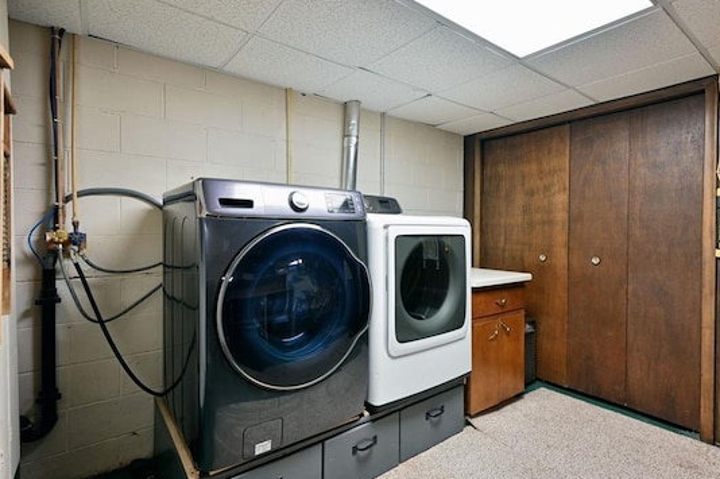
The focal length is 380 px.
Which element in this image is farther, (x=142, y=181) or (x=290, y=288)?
(x=142, y=181)

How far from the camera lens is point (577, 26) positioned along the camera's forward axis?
1.64 metres

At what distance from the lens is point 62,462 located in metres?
1.81

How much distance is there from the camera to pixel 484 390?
2454mm

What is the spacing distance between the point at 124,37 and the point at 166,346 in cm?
151

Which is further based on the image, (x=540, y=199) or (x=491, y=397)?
(x=540, y=199)

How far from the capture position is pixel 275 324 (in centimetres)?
150

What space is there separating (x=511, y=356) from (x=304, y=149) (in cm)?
200

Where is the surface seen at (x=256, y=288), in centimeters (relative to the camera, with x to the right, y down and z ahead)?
(-39, 18, 145)

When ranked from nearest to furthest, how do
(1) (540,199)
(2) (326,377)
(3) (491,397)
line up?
(2) (326,377) → (3) (491,397) → (1) (540,199)

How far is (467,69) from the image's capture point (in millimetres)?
2085

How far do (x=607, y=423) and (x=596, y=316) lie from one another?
0.70 metres

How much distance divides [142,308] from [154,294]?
0.08m

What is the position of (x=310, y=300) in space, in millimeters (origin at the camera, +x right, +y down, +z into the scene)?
(-204, 253, 1598)

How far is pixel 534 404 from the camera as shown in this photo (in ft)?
8.71

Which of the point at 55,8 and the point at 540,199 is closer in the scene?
the point at 55,8

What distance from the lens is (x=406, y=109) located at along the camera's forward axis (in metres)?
2.83

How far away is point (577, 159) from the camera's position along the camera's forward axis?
2800 millimetres

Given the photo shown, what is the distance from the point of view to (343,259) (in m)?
1.68

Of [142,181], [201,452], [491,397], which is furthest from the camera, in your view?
[491,397]

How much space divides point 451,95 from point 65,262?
2.36 metres

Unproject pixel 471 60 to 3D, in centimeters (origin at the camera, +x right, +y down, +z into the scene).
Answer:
(59, -96, 197)

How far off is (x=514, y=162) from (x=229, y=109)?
231 cm
